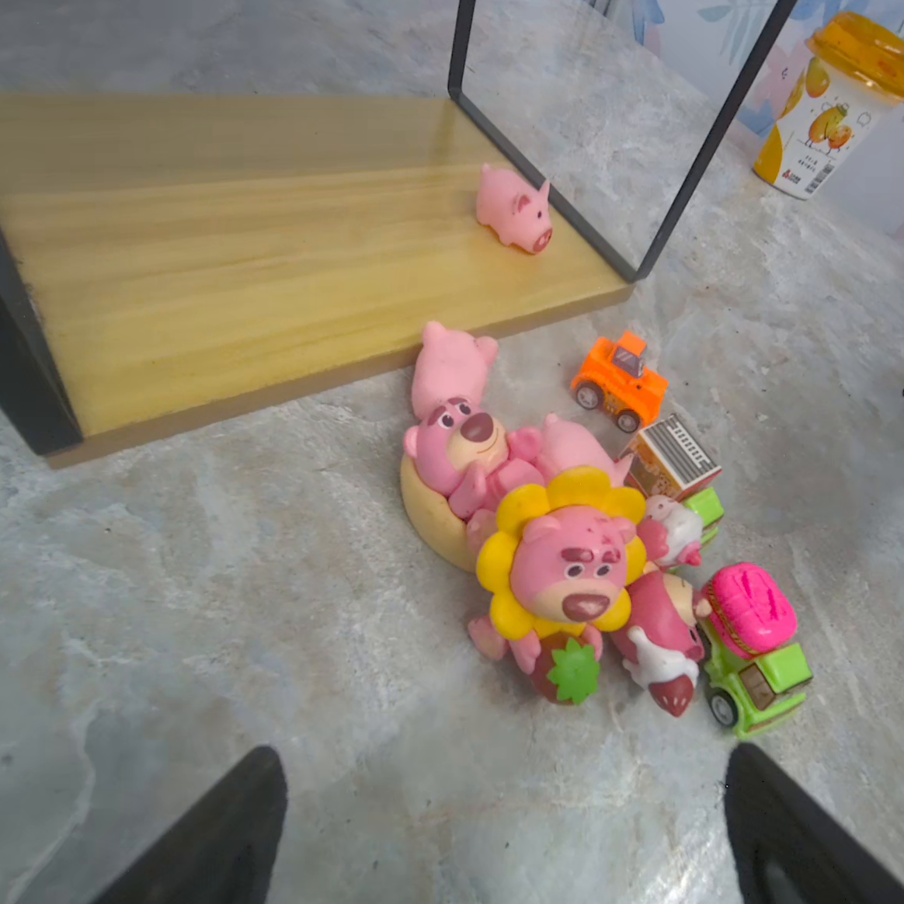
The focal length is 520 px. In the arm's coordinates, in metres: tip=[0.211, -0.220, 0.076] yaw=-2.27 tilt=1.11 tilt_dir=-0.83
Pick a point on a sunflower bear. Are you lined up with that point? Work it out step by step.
Sunflower bear: at (567, 567)
Where the gripper would land, going straight down: (435, 816)
Error right in the image ~ 0.027 m
Error up in the image ~ 0.054 m
Image right, in the arm's axes = (cos(yaw), sin(yaw)) = (cos(-2.27), sin(-2.27)) = (-0.644, -0.765)
Image up, in the arm's axes = (-sin(yaw), cos(yaw)) = (0.765, -0.644)
Move = error right * image right + error up * image up = 0.027 * (-0.644, -0.765) + 0.054 * (0.765, -0.644) = (0.024, -0.055) m
Goal = tip + move = (0.211, -0.220) + (0.024, -0.055) = (0.235, -0.275) m
Length of the move = sqrt(0.024**2 + (-0.055)**2) = 0.060 m
Lined up (within 0.02 m)? 0.060 >= 0.02, so no
